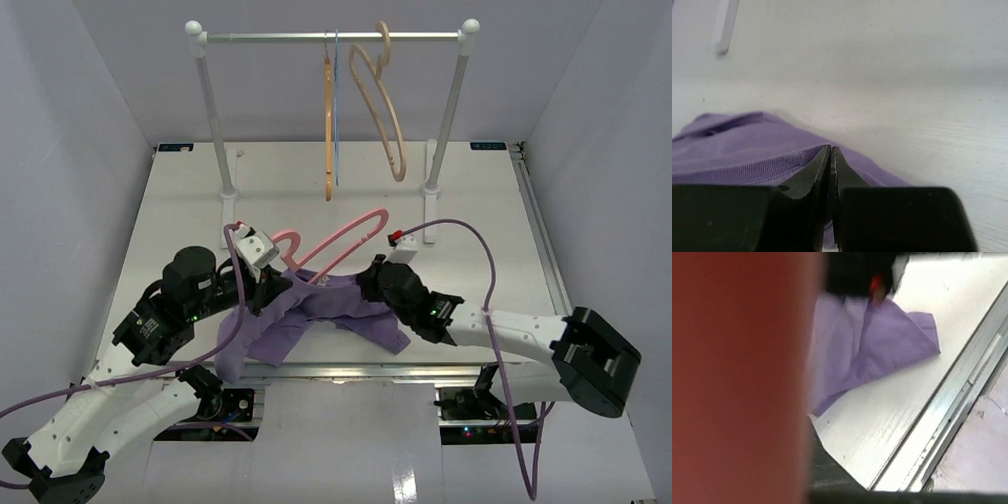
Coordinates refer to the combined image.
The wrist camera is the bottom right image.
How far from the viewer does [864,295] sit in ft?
1.030

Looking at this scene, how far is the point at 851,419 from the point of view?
1.397ft

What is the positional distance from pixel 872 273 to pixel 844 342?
0.132 meters

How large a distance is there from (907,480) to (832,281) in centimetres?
21.3

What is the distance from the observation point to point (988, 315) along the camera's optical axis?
49.9cm

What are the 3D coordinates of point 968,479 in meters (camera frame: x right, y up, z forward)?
(0.127, -0.101, 0.425)

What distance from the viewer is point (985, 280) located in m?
0.513

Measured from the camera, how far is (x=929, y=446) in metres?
0.433

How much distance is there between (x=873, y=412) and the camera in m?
0.433

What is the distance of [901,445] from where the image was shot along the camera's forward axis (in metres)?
0.429

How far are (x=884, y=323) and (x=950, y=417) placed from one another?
12.1 centimetres

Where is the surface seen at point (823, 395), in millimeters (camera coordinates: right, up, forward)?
(-17, -17, 416)

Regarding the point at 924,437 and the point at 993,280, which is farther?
the point at 993,280

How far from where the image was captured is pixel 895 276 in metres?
0.294

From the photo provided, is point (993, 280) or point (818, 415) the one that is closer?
point (818, 415)

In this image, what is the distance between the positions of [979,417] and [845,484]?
385 millimetres
